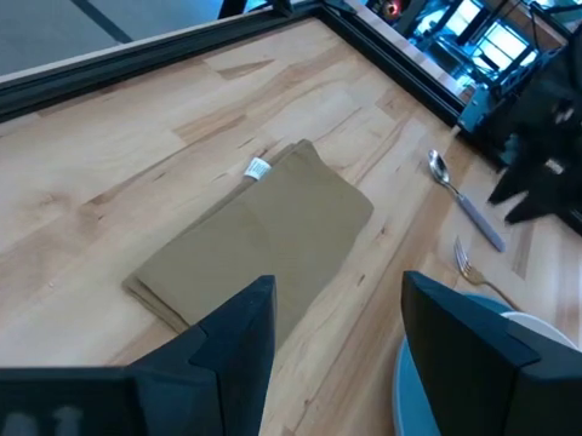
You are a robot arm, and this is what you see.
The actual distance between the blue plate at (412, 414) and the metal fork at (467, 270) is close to 20.9cm.
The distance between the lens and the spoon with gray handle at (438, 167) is 55.2cm.
